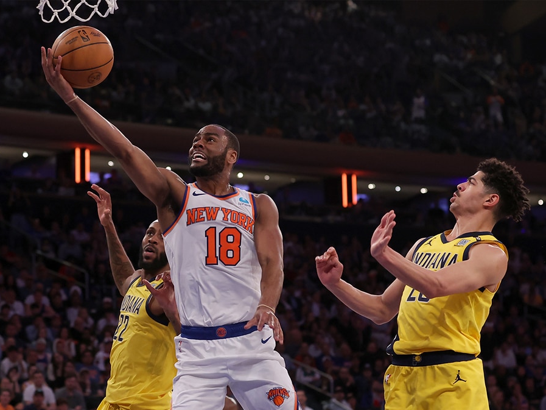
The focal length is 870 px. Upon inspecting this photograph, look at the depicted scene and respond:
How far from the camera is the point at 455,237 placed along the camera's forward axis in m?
4.64

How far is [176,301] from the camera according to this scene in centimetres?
474

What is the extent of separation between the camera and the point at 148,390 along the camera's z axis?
221 inches

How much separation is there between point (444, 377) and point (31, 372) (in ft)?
25.0

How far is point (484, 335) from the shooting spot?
54.7 feet

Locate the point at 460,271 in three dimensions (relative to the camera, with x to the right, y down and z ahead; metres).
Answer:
(0.90, 0.32, 4.20)

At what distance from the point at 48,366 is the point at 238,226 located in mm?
7504

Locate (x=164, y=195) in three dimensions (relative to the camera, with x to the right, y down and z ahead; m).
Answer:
(-0.57, -0.05, 4.58)

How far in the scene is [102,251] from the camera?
52.6 feet

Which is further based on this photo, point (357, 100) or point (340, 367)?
point (357, 100)

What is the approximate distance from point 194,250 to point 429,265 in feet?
4.03

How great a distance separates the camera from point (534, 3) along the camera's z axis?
94.1 feet

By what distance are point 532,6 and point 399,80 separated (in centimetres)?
890

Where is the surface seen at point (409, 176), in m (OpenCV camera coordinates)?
(3.32, -0.70, 21.36)

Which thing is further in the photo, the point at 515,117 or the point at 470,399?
the point at 515,117

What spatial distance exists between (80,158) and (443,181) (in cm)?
916

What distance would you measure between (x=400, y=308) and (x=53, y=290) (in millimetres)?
9995

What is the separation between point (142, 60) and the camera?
19.5 m

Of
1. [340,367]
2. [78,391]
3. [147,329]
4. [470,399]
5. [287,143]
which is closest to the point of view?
[470,399]

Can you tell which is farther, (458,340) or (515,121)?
(515,121)

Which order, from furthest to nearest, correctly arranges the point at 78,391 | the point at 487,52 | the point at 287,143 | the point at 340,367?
the point at 487,52, the point at 287,143, the point at 340,367, the point at 78,391

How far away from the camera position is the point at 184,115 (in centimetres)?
1834

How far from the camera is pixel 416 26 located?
26.1 metres
